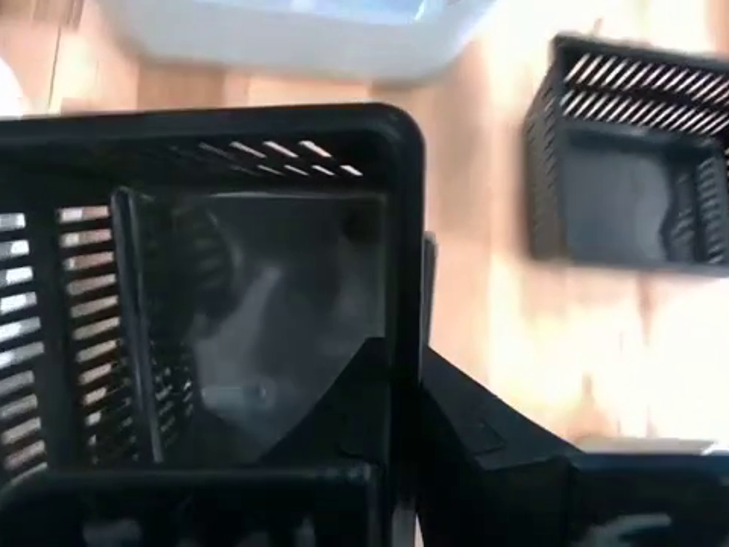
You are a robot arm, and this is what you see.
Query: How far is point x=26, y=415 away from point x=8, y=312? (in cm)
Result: around 2.8 cm
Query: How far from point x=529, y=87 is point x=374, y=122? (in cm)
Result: around 22.9 cm
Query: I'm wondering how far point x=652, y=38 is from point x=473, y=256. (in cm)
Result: around 18.8 cm
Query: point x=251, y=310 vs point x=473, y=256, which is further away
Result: point x=473, y=256
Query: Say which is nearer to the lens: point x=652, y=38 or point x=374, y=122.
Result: point x=374, y=122
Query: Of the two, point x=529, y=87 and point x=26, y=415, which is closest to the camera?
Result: point x=26, y=415
